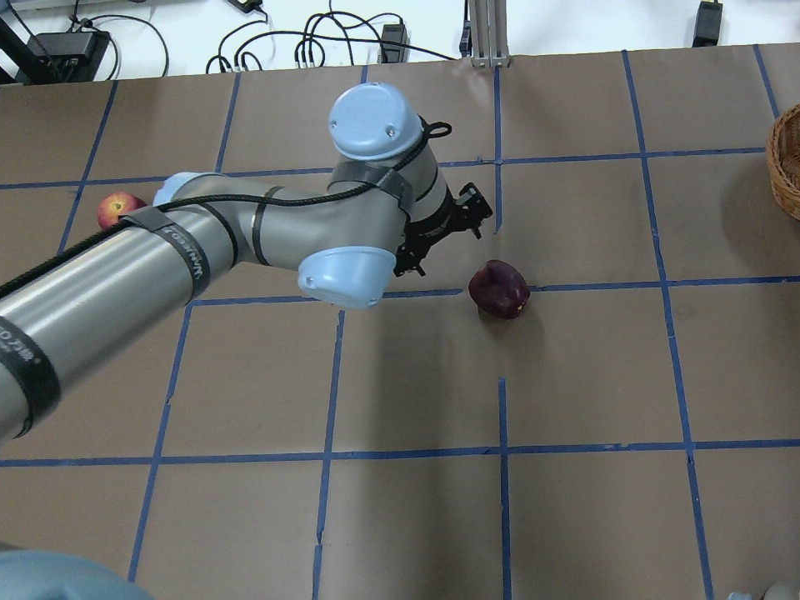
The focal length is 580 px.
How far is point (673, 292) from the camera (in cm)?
86.8
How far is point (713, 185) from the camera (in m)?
0.94
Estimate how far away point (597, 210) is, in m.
0.94
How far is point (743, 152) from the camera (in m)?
0.96
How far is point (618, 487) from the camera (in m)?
0.76
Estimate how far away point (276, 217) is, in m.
0.50
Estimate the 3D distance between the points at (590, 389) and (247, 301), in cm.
53.8
